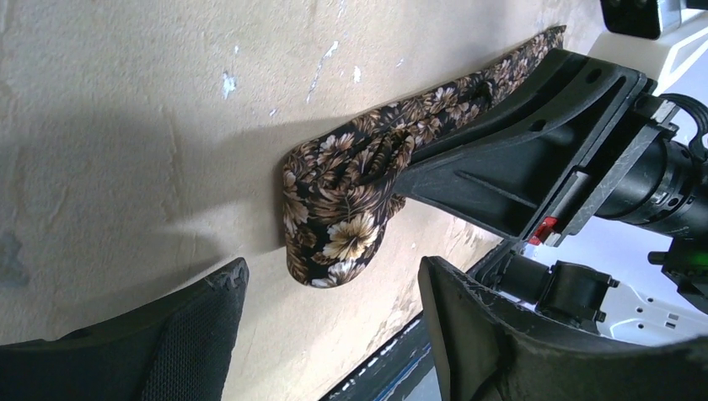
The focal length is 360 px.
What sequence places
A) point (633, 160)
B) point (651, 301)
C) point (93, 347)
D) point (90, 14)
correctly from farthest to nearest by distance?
point (651, 301) → point (633, 160) → point (90, 14) → point (93, 347)

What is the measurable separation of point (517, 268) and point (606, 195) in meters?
0.382

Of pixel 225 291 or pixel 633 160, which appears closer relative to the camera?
pixel 225 291

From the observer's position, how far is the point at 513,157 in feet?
0.619

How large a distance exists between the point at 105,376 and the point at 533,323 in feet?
0.284

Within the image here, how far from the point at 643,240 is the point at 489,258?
1.250 feet

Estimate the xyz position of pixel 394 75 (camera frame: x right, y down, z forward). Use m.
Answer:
(0.023, -0.070, 0.203)

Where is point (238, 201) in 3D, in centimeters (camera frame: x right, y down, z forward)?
(-4.8, 0.1, 15.1)

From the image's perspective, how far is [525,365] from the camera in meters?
0.066

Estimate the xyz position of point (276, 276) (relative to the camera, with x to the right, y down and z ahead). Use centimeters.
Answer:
(-4.0, 3.9, 18.4)

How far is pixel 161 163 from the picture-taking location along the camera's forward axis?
12.1 cm

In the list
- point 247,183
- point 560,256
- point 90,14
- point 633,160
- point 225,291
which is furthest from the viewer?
point 560,256

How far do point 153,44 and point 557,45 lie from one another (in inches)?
17.37

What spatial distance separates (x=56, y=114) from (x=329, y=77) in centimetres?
10.3

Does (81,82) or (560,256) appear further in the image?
(560,256)

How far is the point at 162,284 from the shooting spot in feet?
0.448

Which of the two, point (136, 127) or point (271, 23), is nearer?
point (136, 127)

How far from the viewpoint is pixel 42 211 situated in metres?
0.101

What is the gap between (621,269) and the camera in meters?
0.694

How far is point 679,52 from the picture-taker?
0.182 m

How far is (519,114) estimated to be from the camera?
20.3cm

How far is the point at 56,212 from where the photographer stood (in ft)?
0.339

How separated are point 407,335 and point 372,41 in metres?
0.280
